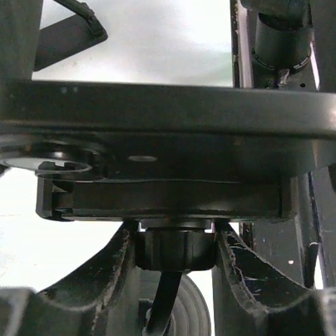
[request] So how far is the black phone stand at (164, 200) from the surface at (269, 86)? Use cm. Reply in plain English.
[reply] Close to 34.9 centimeters.
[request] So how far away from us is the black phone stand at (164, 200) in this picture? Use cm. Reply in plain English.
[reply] It's 10.1 centimeters away.
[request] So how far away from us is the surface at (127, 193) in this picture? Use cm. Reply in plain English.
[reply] Its depth is about 10.2 centimeters.
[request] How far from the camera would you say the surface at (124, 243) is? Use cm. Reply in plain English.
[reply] Roughly 10.7 centimeters from the viewpoint.
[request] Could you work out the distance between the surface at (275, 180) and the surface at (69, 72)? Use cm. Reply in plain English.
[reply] I get 43.0 centimeters.
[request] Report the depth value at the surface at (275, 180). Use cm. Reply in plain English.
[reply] 9.9 centimeters, roughly.
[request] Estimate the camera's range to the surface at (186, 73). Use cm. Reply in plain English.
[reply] That's 44.8 centimeters.
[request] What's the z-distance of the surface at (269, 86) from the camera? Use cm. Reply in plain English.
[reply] About 41.3 centimeters.
